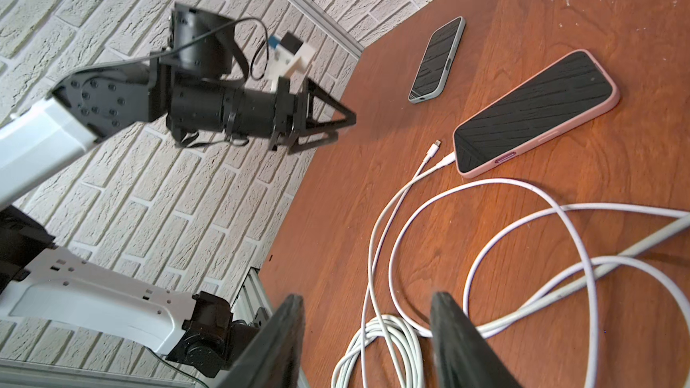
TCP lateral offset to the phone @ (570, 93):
right: 18.4 centimeters
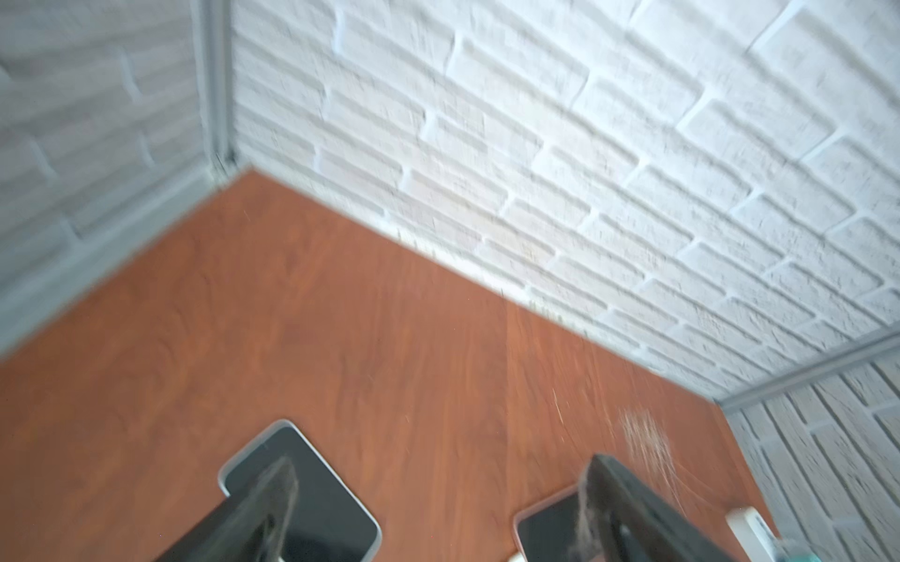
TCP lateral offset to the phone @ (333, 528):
left: 10.4 centimeters
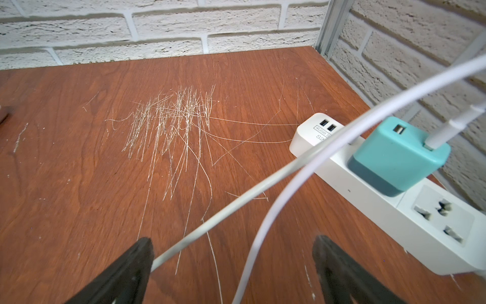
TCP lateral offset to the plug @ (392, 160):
right: 12.3 centimeters
